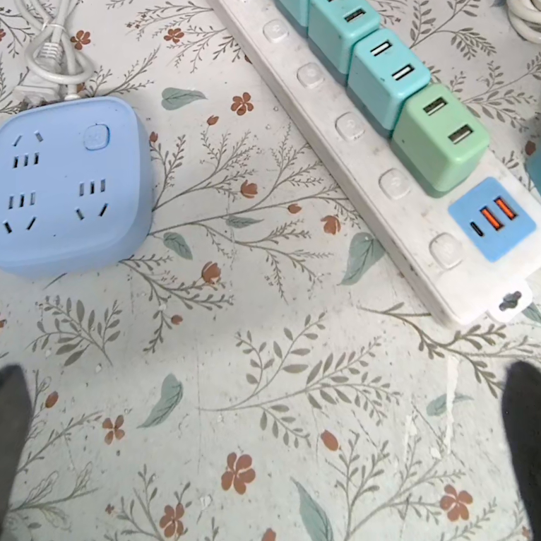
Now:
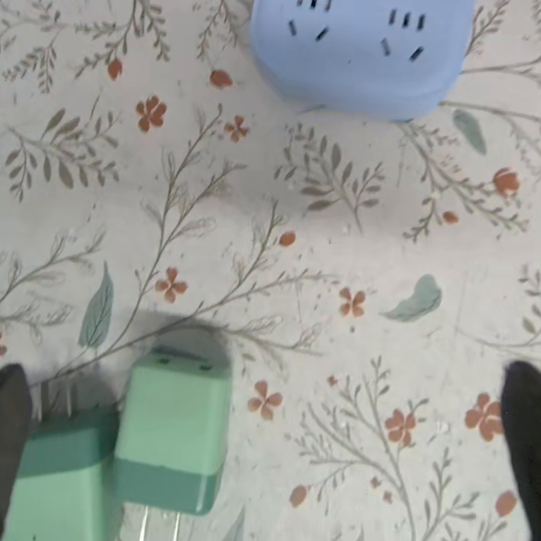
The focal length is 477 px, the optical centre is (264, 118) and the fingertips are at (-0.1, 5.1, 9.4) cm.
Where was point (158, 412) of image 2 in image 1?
out of view
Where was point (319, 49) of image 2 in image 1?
[31, 236]
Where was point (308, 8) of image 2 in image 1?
[18, 208]
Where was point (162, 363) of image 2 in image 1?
out of view
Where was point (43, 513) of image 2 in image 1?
out of view
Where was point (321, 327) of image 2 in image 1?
[92, 464]
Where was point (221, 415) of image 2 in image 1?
out of view
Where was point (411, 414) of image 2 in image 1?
[179, 503]
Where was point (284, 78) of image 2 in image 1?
[10, 268]
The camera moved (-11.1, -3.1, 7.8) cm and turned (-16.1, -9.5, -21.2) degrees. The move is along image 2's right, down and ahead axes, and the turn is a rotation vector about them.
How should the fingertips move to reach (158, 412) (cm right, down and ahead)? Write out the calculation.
Same point in image 1: out of view, so can't triangulate
Depth by eye ≈ 18.6 cm
Right of the camera ≈ -4.1 cm
Down from the camera ≈ 10.7 cm
From the fingertips = (right, down, depth) - fingertips = (-4.1, 10.7, 18.6) - (-0.1, 5.1, 9.4) = (-4.0, 5.6, 9.2) cm
If I closed now, would that point be between the fingertips? no
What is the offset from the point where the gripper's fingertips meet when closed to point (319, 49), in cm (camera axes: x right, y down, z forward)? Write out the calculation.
Same point in image 1: (31, 236)
Lens distortion: small
Without the rotation = (31, 236) rotated by (16.1, 9.5, 21.2) degrees = (121, 28)
Disparity in x = 121 - 319 = -198 px
Pixels from centre = 121 - 264 = -143 px
Depth = (focal length × move right - pixels from centre × move ahead) / disparity = (477 × (-11.1) - (-143) × 7.8) / (-198) = (-5294.7 - (-1115.4)) / (-198) = -4179.3 / (-198) = 21.1 cm
Right of the camera ≈ 2.4 cm
Down from the camera ≈ -2.9 cm
From the fingertips = (right, down, depth) - fingertips = (2.4, -2.9, 21.1) - (-0.1, 5.1, 9.4) = (2.5, -8.0, 11.7) cm
If I closed now, would that point be between the fingertips? no
